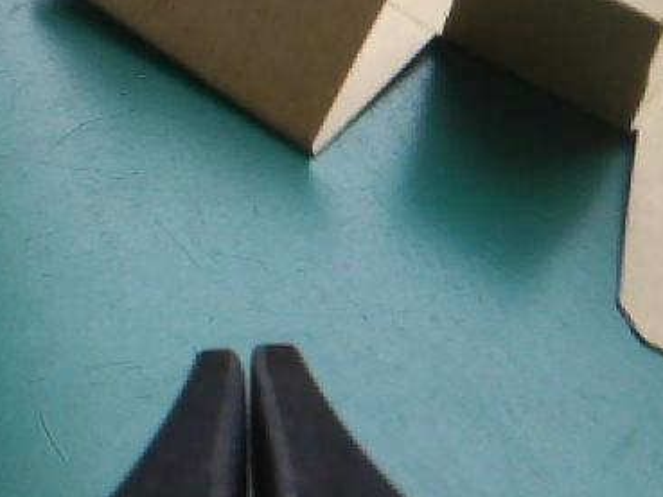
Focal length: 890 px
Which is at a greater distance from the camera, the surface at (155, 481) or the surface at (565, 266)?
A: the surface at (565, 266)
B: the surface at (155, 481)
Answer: A
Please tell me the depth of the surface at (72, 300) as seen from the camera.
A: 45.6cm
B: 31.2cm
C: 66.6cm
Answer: B
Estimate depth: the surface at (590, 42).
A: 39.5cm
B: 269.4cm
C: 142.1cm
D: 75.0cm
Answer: A
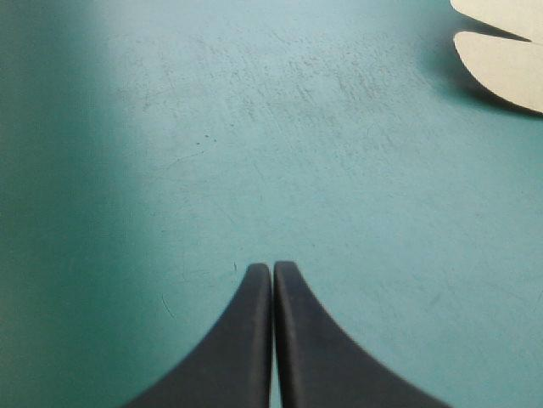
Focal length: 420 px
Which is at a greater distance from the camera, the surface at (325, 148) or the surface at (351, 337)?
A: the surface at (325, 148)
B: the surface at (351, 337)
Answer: A
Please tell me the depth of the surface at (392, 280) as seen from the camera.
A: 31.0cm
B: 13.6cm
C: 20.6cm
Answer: A
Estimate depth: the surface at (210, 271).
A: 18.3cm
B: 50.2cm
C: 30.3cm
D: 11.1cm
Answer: C
